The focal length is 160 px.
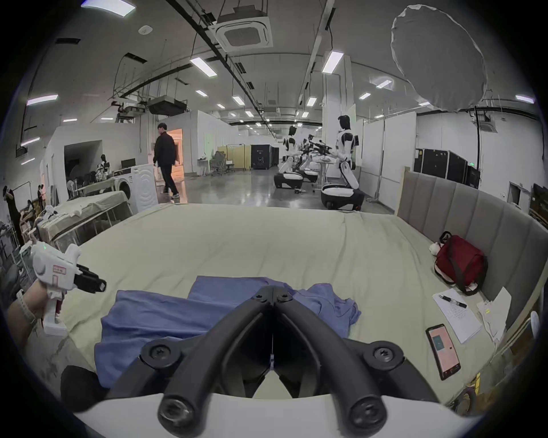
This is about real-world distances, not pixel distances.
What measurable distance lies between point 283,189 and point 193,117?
5482 mm

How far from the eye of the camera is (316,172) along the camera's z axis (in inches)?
188.73

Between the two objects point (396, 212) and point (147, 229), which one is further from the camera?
point (396, 212)

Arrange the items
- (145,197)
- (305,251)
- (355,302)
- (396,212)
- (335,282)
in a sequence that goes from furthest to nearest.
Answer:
(145,197)
(396,212)
(305,251)
(335,282)
(355,302)

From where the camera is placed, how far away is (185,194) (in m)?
3.629

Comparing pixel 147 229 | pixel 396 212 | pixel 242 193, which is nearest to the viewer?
pixel 147 229

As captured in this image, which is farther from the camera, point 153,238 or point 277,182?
point 277,182

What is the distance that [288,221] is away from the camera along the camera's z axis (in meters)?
0.876

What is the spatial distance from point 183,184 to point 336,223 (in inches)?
213.61

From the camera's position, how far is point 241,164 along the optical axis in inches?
295.34

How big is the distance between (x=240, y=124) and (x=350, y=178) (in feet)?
22.569

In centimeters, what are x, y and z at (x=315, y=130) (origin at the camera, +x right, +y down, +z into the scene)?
(207.5, -445.5, 716.9)

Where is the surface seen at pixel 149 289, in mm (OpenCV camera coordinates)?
(-367, 209, 357)

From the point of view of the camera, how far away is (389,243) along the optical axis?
637mm

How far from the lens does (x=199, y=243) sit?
0.629m

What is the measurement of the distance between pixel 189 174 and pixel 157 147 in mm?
3716

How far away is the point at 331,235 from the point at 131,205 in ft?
9.726

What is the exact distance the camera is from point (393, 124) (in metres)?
2.090

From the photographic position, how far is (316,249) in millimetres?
612

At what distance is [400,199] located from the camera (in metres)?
0.960

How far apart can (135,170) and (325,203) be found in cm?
316.6

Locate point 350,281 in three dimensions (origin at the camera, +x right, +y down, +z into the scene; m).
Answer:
(0.234, 0.190, 0.439)

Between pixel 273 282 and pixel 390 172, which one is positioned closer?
pixel 273 282
